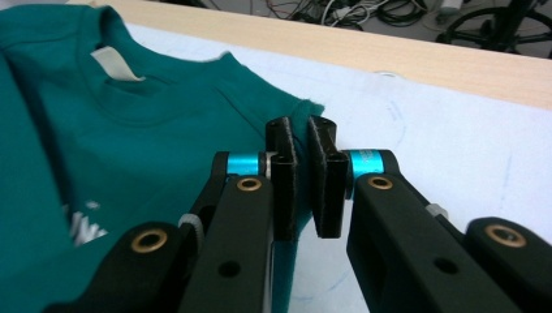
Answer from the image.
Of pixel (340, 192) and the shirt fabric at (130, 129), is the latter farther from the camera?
yes
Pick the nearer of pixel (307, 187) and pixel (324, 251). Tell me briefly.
Pixel (307, 187) sits closer.
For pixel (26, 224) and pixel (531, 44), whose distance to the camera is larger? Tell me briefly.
Pixel (531, 44), by depth.
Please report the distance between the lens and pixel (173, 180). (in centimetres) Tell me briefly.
Around 18.8 centimetres.
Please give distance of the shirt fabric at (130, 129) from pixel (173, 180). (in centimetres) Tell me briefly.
Around 6.0 centimetres.
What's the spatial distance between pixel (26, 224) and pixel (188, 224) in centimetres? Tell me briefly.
roughly 18.9 centimetres
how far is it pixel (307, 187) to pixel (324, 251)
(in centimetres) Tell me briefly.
About 10.3 centimetres.
